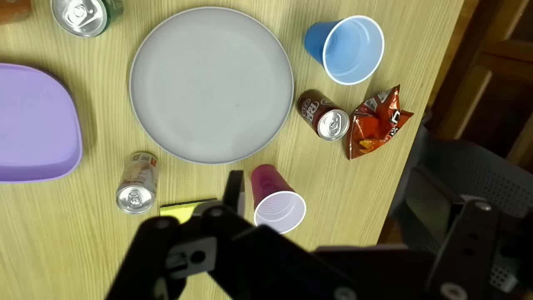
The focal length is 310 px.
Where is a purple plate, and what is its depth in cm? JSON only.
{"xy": [35, 123], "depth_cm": 46.9}
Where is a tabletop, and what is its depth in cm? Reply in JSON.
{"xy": [63, 233], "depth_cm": 57.6}
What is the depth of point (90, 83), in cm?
46.7
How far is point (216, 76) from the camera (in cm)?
50.3
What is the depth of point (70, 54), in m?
0.444
